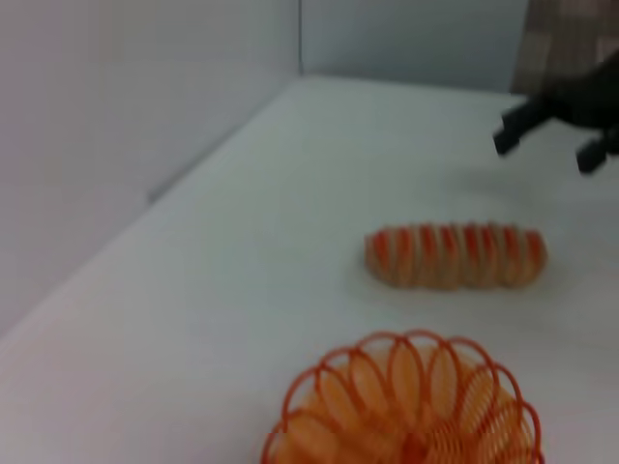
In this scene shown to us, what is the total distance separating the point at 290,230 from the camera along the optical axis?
53.7cm

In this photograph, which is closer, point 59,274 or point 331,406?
point 331,406

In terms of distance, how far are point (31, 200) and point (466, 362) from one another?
1.056ft

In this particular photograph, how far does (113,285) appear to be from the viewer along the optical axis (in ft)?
1.577

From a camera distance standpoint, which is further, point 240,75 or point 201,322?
point 240,75

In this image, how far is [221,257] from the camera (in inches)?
19.91

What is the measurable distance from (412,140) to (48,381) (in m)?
0.458

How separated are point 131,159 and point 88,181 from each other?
0.187 feet

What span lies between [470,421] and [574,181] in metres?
0.348

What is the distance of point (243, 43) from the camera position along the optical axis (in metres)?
0.683

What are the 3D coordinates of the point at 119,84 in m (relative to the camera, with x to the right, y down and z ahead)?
(-0.153, -0.126, 0.495)

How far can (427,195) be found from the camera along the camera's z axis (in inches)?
22.79

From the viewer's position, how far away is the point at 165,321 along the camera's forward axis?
0.443 metres

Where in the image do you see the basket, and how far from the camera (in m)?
[414,411], 0.350 m

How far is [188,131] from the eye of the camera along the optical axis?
61.4 centimetres

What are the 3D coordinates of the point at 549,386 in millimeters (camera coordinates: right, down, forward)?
(159, 97, 383)

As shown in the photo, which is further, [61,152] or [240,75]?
[240,75]

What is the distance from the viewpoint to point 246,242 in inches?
20.61
